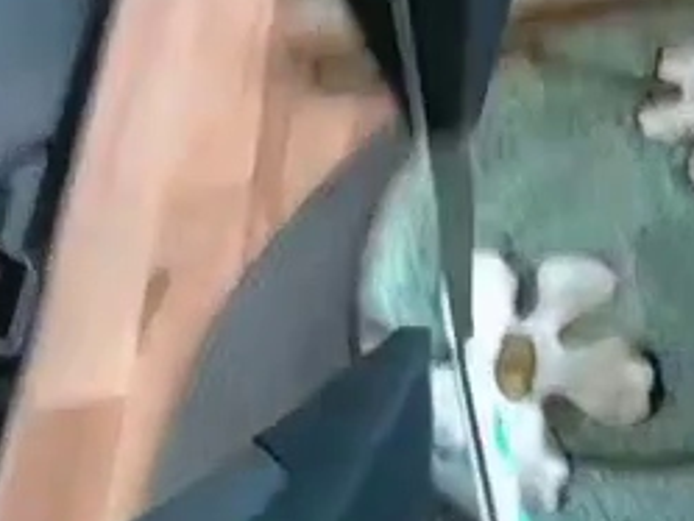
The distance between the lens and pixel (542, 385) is 0.29 meters.
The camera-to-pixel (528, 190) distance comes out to 0.34 meters.
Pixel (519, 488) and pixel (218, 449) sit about 0.11 meters from each other.
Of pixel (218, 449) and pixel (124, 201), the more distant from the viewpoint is pixel (124, 201).
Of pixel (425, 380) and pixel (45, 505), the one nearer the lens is pixel (425, 380).
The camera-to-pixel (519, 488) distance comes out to 0.28 meters.
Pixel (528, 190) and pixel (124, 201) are 0.19 meters apart.
